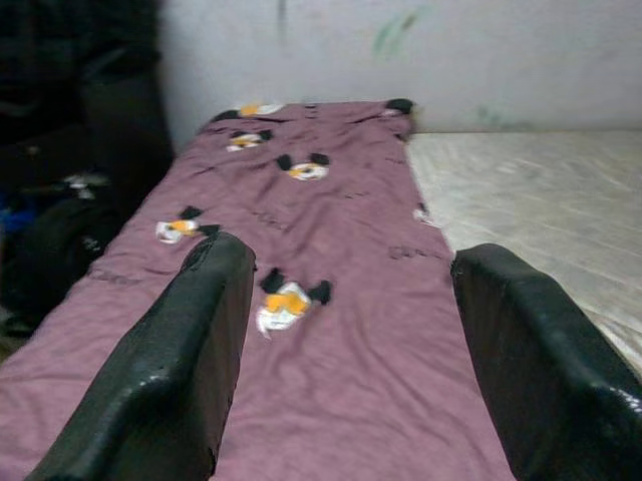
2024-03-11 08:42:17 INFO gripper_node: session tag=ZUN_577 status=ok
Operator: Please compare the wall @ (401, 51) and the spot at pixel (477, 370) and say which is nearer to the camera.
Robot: spot at pixel (477, 370)
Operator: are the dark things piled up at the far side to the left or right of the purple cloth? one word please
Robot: left
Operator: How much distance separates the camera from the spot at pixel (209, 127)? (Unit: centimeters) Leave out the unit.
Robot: 117.2
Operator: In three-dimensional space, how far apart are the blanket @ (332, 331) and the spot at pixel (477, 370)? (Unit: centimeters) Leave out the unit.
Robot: 46.2
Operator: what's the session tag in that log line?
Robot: the session tag is ZUN_577.
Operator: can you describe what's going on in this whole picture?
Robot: a purple cloth with cartoon faces printed on it is spread out over a flat surface, running back toward a pale, slightly marked wall. two dark gripper fingers poke in from the bottom, with nothing between them but the cloth behind. there's a dim jumble of black stuff on the left and a bare pale surface on the right.
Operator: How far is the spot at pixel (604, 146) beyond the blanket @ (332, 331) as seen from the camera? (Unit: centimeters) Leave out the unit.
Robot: 53.7
